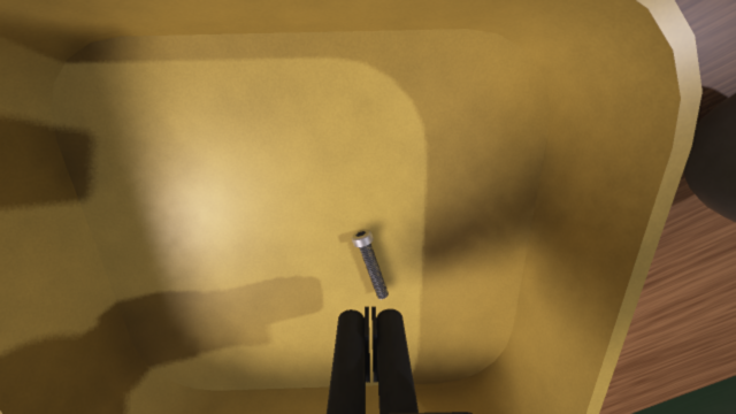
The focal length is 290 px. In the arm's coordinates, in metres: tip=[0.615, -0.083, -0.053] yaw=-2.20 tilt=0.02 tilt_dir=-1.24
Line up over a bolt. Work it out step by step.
Bolt: at (370, 261)
Going straight down, the gripper lands at: (368, 278)
Error right in the picture ≈ 0.001 m
Error up in the picture ≈ 0.013 m
Picture right, in the arm's axes = (cos(yaw), sin(yaw)) = (cos(-2.20), sin(-2.20)) = (-0.589, -0.808)
Picture up, in the arm's axes = (-sin(yaw), cos(yaw)) = (0.808, -0.589)
Move = error right × picture right + error up × picture up = 0.001 × (-0.589, -0.808) + 0.013 × (0.808, -0.589) = (0.010, -0.008) m
New position = tip + move = (0.615, -0.083) + (0.010, -0.008) = (0.625, -0.091) m
Length of the move = √(0.010² + (-0.008)²) = 0.013 m
Lined up before moving (within 0.02 m)? 0.013 < 0.02, so yes
